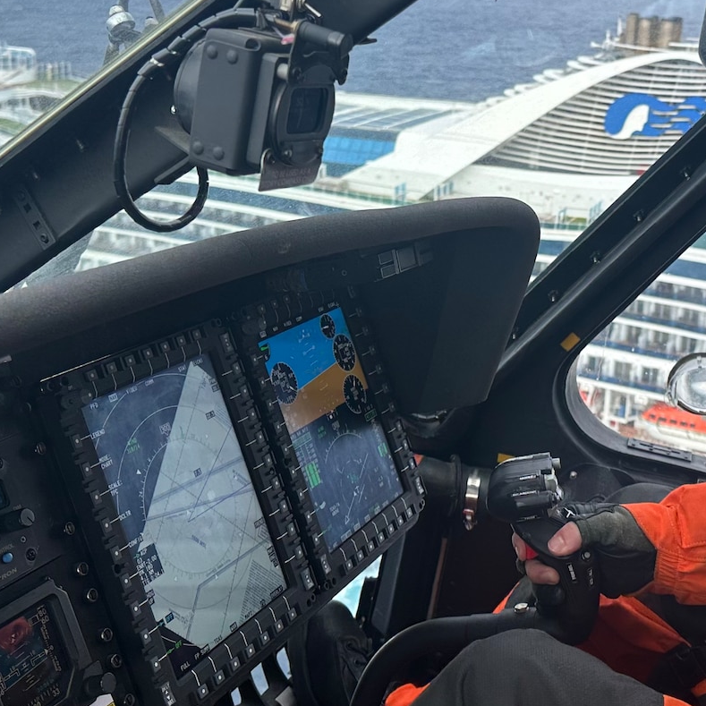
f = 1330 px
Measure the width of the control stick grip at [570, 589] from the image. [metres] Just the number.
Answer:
0.06
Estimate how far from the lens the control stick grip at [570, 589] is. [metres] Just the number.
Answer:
1.32
